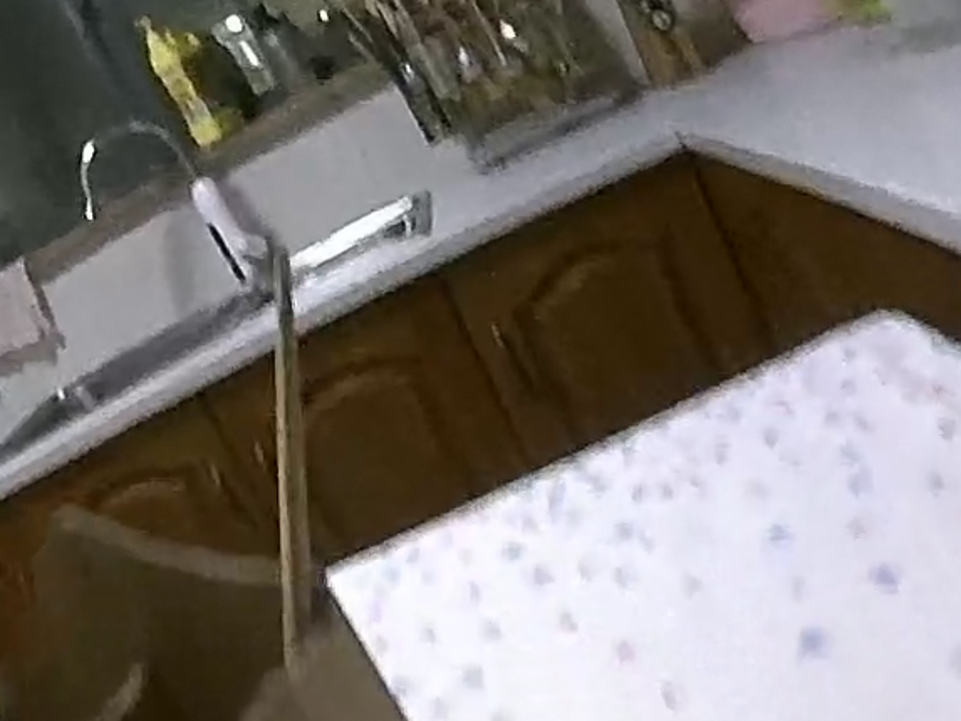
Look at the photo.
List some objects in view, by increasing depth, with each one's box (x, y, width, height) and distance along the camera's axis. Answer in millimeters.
1. yellow bottle: [138, 17, 102, 131]; 1672 mm
2. silver faucet: [77, 117, 196, 178]; 1714 mm

